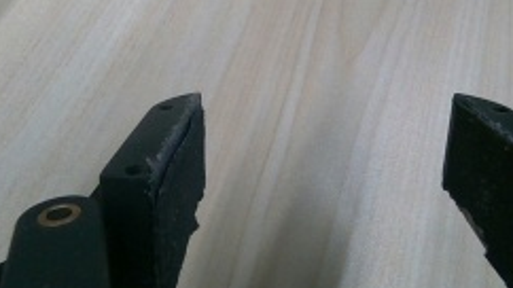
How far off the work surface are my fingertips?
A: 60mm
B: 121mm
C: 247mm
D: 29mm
D
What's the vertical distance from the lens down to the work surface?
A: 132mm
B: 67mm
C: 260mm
A
